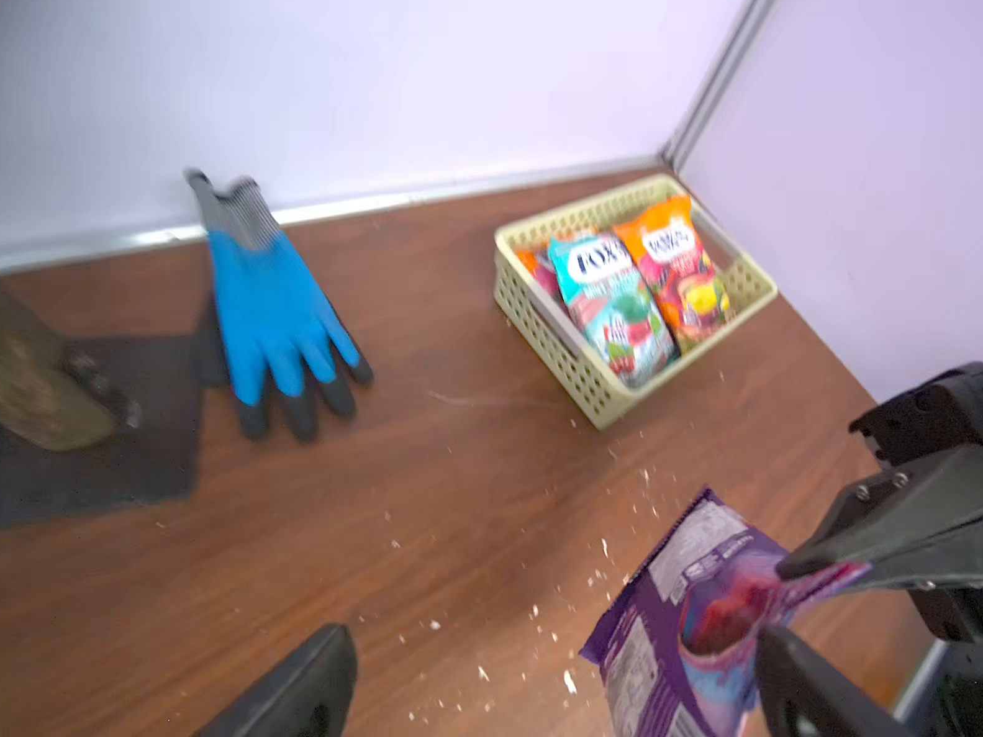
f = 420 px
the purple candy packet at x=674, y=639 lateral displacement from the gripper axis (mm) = right: 54
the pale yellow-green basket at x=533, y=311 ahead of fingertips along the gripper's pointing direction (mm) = 357
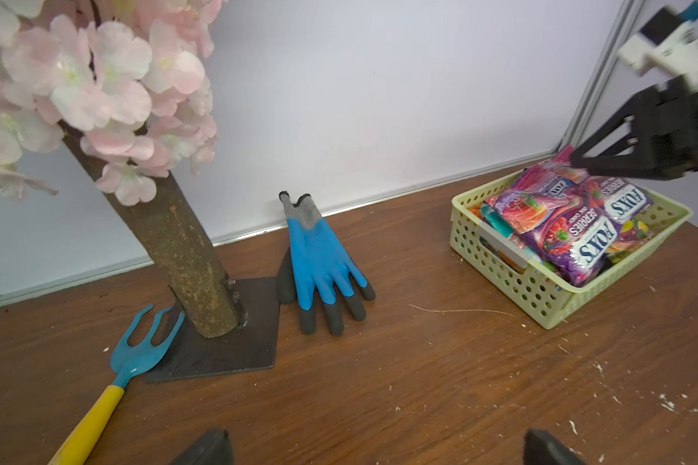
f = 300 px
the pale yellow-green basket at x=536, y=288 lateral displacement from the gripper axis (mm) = right: 207
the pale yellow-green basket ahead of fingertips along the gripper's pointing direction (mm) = 269
